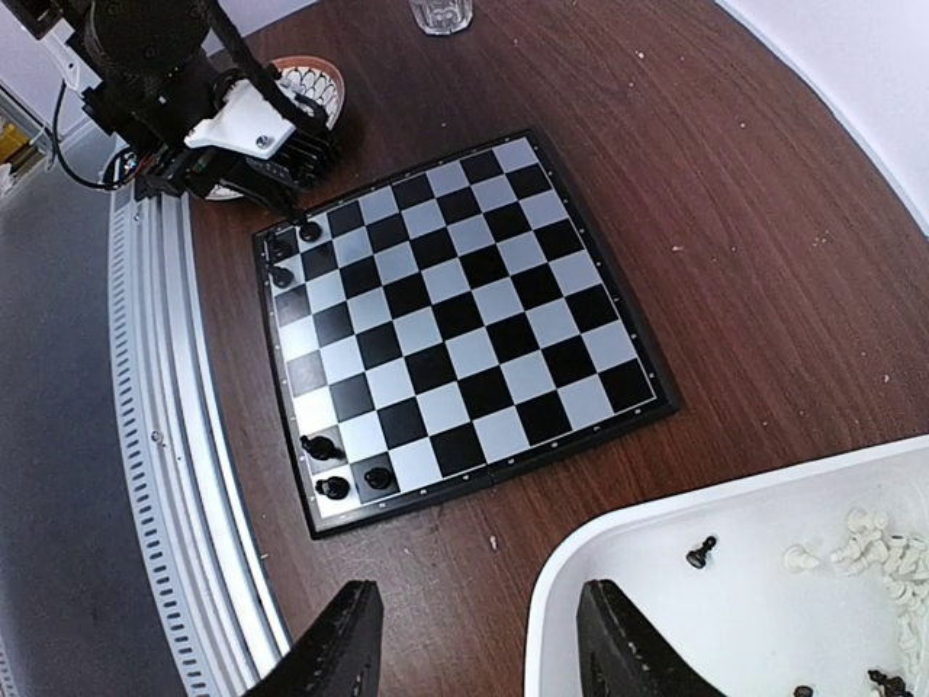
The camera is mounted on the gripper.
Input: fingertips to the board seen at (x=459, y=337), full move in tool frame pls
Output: The fingertips will meet the board seen at (x=459, y=337) after a gripper-frame move of 1.2 centimetres to the left, 5.3 centimetres down and 27.2 centimetres forward.
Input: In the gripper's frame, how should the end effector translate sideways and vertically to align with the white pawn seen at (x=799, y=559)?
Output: Aligning the claw with the white pawn seen at (x=799, y=559) in the gripper's frame takes 24.0 centimetres to the right and 17.3 centimetres down.
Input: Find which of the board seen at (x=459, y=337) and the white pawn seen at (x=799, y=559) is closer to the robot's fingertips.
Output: Nearer: the board
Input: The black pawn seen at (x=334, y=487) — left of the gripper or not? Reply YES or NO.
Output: YES.
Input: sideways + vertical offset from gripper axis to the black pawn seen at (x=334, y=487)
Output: It's 10.0 centimetres to the left and 13.8 centimetres down in the gripper's frame.
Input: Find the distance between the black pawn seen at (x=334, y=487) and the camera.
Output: 33.1 centimetres or so.
